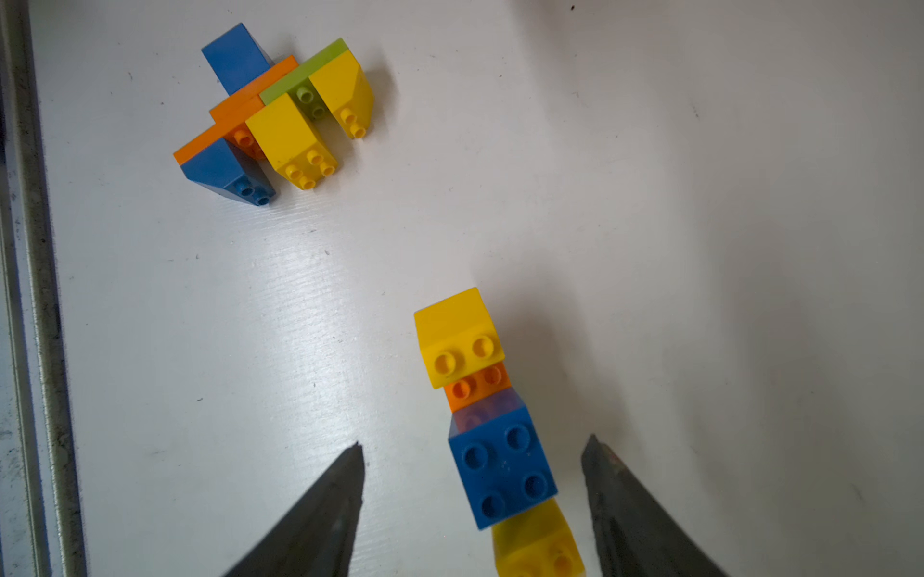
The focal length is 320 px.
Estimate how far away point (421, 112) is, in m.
0.235
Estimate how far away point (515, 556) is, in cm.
12.3
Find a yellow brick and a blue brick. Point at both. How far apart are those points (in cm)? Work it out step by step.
Yellow brick: at (300, 157), depth ≈ 20.5 cm
Blue brick: at (498, 455), depth ≈ 12.3 cm
Difference in the image plane ≈ 18.0 cm
Depth difference = 20.5 - 12.3 = 8.2 cm
Straight-line distance = √(difference in the image plane² + depth difference²) = √(18.0² + 8.2²) = 19.8 cm
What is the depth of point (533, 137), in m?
0.233
